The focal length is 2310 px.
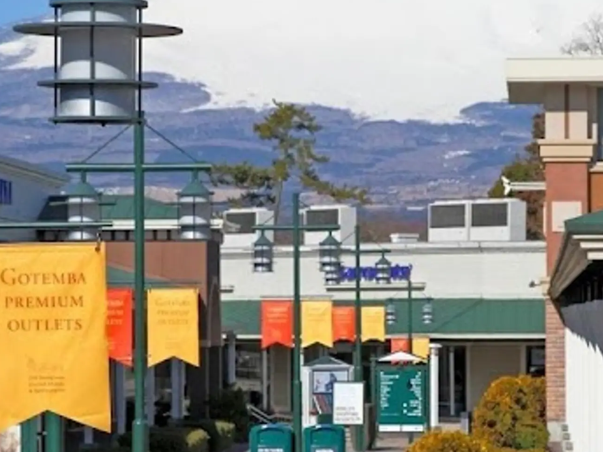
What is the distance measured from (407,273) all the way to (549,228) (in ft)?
51.1

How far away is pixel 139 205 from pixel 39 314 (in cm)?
707

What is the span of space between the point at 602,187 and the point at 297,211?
36.6 feet

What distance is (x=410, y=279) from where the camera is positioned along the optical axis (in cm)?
6765

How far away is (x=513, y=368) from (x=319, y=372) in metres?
26.0

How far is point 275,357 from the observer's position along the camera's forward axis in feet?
261

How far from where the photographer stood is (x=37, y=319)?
16.5m

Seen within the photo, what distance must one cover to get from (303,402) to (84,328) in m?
32.6

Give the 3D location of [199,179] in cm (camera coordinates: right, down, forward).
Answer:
(-127, -58, 2871)

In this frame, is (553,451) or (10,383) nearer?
(10,383)

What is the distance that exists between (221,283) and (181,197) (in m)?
46.7

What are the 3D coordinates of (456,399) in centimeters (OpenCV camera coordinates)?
(519, 579, 7707)

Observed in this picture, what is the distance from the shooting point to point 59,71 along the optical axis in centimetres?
1195

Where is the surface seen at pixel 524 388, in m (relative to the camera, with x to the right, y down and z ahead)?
(4.97, 3.62, 51.31)

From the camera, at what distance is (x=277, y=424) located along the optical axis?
43566 mm

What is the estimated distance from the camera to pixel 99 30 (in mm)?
11889

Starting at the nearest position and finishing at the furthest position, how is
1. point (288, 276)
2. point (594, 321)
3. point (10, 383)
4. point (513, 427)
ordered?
point (10, 383) < point (594, 321) < point (513, 427) < point (288, 276)

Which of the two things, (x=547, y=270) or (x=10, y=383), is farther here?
(x=547, y=270)

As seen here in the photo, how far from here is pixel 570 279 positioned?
21.4 m

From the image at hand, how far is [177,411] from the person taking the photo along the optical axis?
53323mm

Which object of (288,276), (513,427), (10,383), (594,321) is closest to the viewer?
(10,383)

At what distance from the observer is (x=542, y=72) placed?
53312 millimetres
